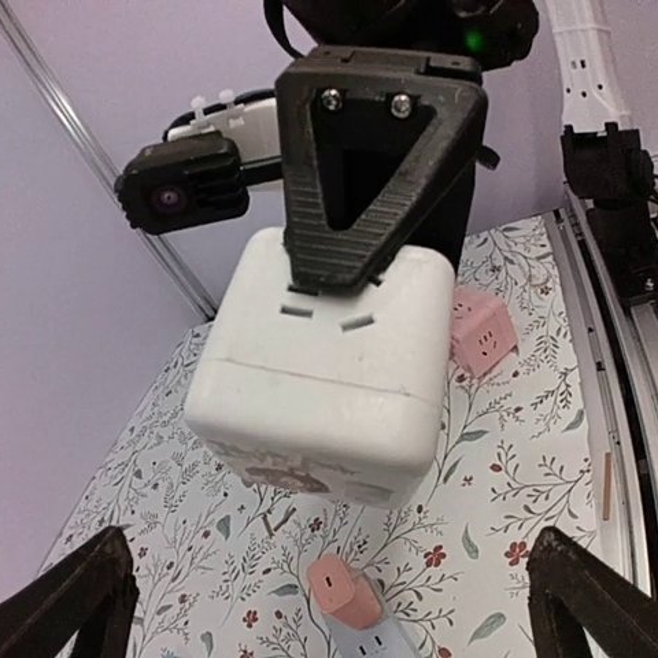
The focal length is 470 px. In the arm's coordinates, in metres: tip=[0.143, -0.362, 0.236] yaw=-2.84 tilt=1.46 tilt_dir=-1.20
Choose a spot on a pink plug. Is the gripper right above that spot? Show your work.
Pink plug: at (343, 592)
Going straight down, the gripper lands: below the image
Gap right in the image ≈ -0.081 m
Gap up in the image ≈ 0.077 m
Image right, in the arm's axes = (cos(yaw), sin(yaw)) = (cos(-2.84), sin(-2.84)) = (-0.955, -0.297)
Image up, in the arm's axes = (-sin(yaw), cos(yaw)) = (0.297, -0.955)
Move = gap right · image right + gap up · image up = -0.081 · (-0.955, -0.297) + 0.077 · (0.297, -0.955) = (0.100, -0.049) m
Goal = tip + move = (0.143, -0.362) + (0.100, -0.049) = (0.243, -0.411) m
Distance to move = √(0.100² + (-0.049)²) = 0.111 m
Lined up (within 0.02 m)? 0.111 ≥ 0.02, so no
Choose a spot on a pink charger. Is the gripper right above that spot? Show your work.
Pink charger: at (484, 332)
Going straight down, the gripper lands: below the image
Gap right in the image ≈ 0.060 m
Gap up in the image ≈ 0.300 m
Image right, in the arm's axes = (cos(yaw), sin(yaw)) = (cos(-2.84), sin(-2.84)) = (-0.955, -0.297)
Image up, in the arm's axes = (-sin(yaw), cos(yaw)) = (0.297, -0.955)
Move = gap right · image right + gap up · image up = 0.060 · (-0.955, -0.297) + 0.300 · (0.297, -0.955) = (0.032, -0.304) m
Goal = tip + move = (0.143, -0.362) + (0.032, -0.304) = (0.175, -0.666) m
Distance to move = √(0.032² + (-0.304)²) = 0.306 m
Lined up (within 0.02 m)? 0.306 ≥ 0.02, so no
